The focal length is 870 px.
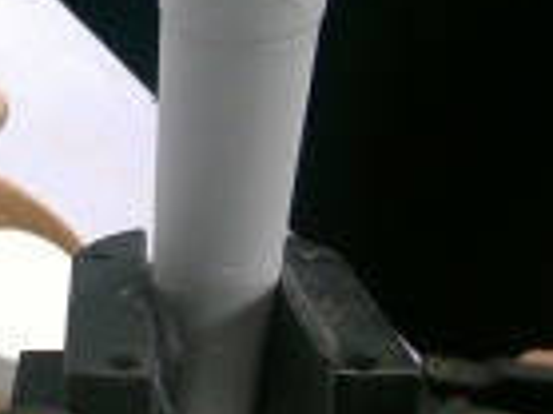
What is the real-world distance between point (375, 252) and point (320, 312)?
40.71 inches

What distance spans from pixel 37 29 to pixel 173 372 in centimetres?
45.4

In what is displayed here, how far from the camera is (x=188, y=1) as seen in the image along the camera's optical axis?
80 mm

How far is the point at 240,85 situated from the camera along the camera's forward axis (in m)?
0.082

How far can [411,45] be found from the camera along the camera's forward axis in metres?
1.079

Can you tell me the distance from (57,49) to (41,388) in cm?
45.2

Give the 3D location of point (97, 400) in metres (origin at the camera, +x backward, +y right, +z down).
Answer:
(-0.077, -0.016, 0.018)

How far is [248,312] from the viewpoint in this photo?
96 millimetres

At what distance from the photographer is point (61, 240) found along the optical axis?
0.203m

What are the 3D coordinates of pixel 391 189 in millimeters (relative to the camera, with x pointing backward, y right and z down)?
(-1105, 134, -19)

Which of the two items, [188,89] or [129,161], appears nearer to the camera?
[188,89]

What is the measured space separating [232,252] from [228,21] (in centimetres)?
2.4

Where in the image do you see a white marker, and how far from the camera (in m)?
[236,133], 0.085 m

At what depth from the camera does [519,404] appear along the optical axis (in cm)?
23.3

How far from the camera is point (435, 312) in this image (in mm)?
1107

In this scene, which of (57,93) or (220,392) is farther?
(57,93)

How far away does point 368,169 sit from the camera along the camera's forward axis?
1.111m
